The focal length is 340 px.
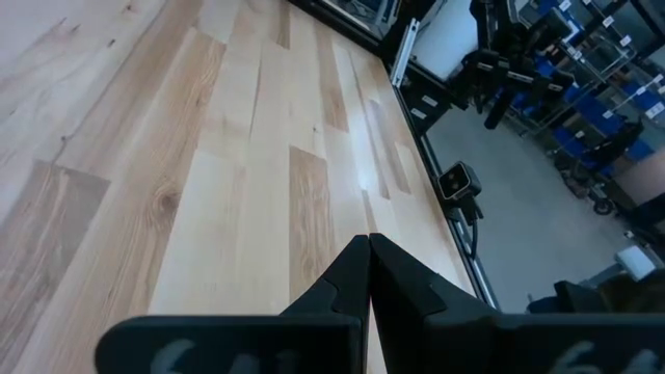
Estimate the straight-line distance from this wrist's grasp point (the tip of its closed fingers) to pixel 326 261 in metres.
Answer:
0.179

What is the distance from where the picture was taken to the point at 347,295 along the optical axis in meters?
0.065

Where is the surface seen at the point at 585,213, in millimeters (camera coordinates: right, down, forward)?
(3085, 281, 4109)

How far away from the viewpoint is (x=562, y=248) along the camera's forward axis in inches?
117.46

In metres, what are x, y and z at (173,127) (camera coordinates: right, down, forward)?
(-0.136, -0.053, 0.281)

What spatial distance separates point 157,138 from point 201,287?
12.8 centimetres

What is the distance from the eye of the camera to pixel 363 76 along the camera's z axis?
620 millimetres

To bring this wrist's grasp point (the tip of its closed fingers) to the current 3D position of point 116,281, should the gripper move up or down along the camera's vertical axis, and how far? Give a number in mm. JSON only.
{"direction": "down", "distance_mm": 31}

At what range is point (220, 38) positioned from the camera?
419 millimetres

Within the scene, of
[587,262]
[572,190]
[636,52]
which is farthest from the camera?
[572,190]

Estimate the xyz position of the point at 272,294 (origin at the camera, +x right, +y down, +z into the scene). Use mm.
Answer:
(-44, 73, 235)

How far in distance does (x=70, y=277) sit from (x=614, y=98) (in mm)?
5116

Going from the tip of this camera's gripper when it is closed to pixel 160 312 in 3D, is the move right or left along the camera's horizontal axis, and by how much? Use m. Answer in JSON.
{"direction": "left", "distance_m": 0.109}

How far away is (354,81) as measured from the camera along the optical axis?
58.0 centimetres

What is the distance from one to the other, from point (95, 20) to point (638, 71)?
197.57 inches

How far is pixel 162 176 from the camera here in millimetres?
245

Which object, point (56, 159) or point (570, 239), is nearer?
point (56, 159)

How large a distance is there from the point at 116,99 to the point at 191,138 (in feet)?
0.206

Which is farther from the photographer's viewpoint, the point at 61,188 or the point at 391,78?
the point at 391,78

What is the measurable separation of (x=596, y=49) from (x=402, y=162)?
14.990 feet

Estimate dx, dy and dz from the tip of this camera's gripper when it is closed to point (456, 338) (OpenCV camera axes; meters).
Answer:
(0.006, 0.001, -0.064)

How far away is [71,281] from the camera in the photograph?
0.570 feet

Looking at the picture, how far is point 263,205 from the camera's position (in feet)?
0.931

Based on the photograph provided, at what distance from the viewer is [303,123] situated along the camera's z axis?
40.1 centimetres

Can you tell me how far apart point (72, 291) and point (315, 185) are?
212mm

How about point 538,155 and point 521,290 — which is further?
point 538,155

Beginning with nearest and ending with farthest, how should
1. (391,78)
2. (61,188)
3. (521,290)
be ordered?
(61,188), (391,78), (521,290)
